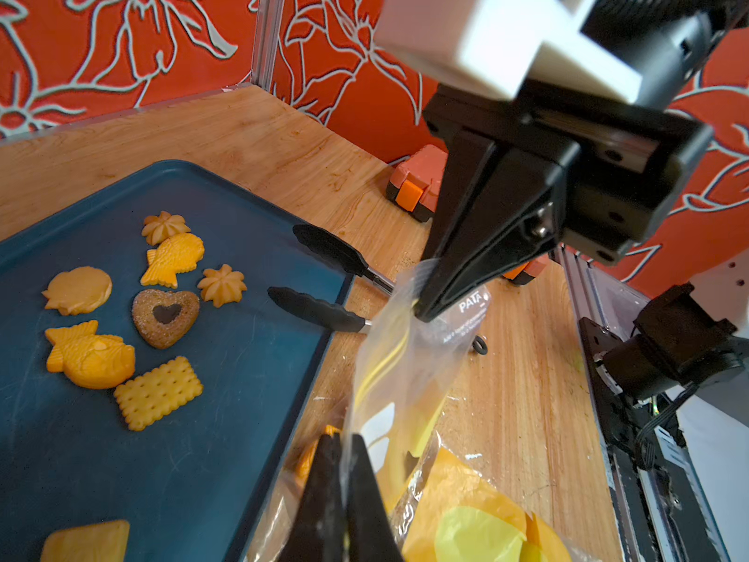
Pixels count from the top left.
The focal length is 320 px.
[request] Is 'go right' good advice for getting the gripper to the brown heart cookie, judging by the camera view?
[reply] no
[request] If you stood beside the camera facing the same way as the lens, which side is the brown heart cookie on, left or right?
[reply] left
